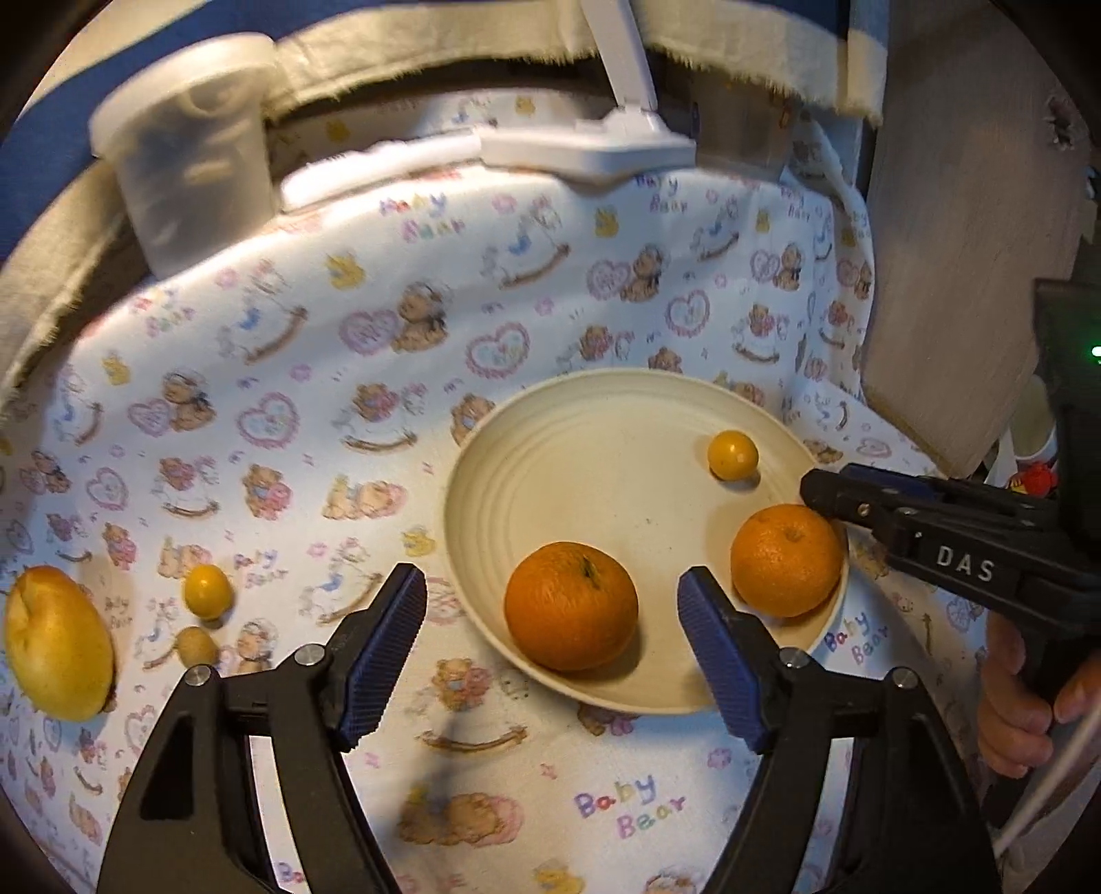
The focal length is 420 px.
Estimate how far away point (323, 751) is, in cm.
4.8
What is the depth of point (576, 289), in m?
0.22
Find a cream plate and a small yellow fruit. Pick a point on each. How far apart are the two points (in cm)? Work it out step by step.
Cream plate: pixel (585, 441), depth ≈ 23.7 cm
Small yellow fruit: pixel (733, 454), depth ≈ 20.5 cm
Difference across the image ≈ 7.5 cm
Depth difference = 23.7 - 20.5 = 3.2 cm
Distance = sqrt(difference across the image^2 + depth difference^2) = sqrt(7.5^2 + 3.2^2) = 8.2 cm
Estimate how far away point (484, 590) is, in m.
0.17
